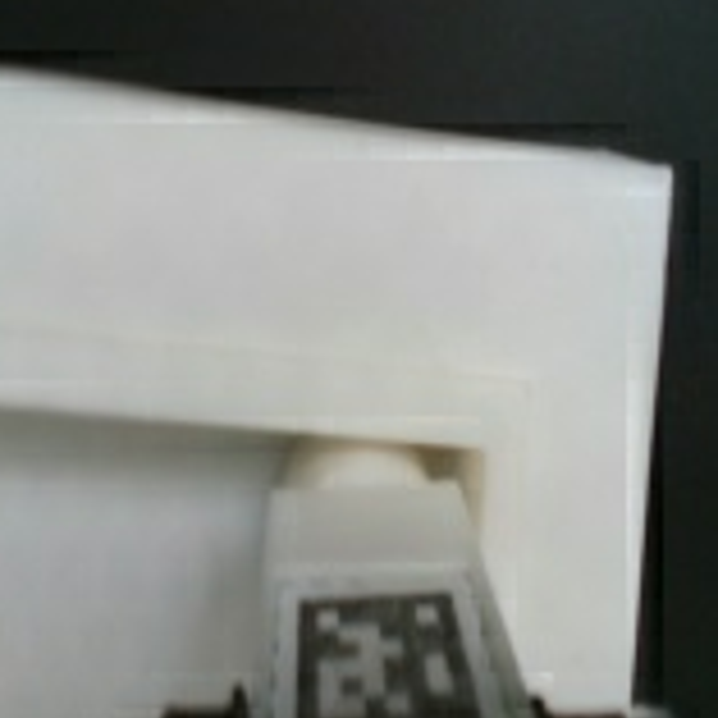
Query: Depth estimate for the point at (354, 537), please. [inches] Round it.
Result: I'd say 4 in.
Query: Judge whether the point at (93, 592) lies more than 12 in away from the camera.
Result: no
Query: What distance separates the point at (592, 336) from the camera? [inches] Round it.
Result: Somewhere near 4 in.
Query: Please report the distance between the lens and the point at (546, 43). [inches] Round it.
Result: Estimated at 5 in.
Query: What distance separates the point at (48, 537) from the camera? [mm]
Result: 138 mm, roughly.
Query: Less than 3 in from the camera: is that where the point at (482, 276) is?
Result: no
